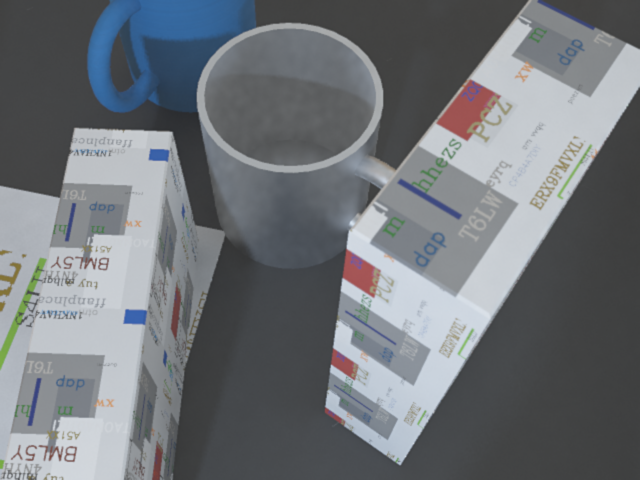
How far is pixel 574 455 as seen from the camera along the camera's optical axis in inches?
13.25

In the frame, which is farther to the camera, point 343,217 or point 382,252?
point 343,217

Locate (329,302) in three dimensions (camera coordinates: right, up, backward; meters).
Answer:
(0.005, -0.030, -0.366)

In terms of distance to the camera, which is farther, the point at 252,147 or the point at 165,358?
the point at 252,147

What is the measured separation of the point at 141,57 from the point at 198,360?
154 millimetres

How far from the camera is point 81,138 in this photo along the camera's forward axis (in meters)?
0.292

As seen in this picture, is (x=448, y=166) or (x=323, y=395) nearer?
(x=448, y=166)

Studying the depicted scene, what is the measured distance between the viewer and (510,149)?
7.88 inches

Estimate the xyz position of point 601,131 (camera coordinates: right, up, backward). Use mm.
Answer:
(75, 29, -204)

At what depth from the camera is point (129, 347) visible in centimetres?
25.5

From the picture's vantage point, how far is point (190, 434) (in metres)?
0.336

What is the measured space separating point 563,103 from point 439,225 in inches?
2.08

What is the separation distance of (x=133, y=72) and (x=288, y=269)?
0.138m

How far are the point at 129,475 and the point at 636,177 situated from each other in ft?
0.979

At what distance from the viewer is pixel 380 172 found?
310mm

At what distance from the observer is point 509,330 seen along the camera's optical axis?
0.363 m

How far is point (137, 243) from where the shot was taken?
273 millimetres

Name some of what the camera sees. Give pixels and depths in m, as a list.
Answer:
- mug (291, 122): 0.390 m
